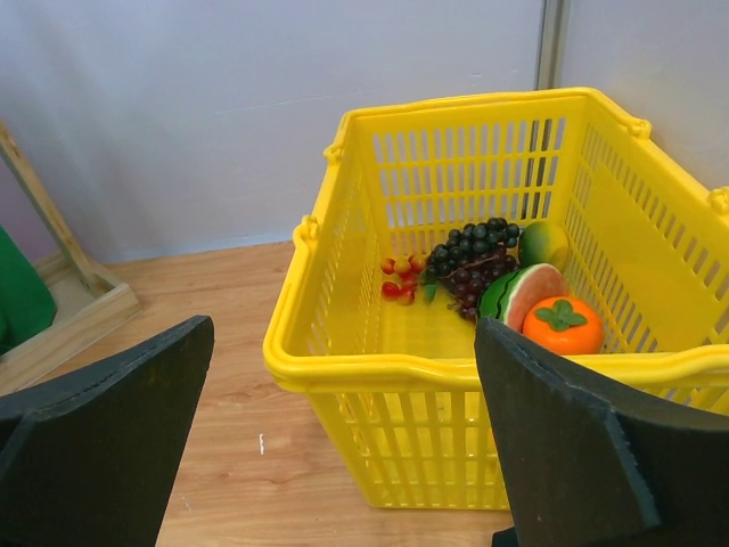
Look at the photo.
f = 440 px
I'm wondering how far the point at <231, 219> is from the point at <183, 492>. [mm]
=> Estimated: 481 mm.
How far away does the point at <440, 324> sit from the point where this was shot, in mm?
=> That's 583 mm.
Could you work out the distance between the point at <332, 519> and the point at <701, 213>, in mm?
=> That's roughly 400 mm.
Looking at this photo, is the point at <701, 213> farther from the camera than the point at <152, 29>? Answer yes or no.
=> No.
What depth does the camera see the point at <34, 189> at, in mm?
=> I'd estimate 613 mm.
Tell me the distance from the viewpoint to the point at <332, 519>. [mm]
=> Maybe 409 mm.
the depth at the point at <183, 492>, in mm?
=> About 448 mm from the camera.
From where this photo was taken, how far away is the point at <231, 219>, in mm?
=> Somewhere near 803 mm.
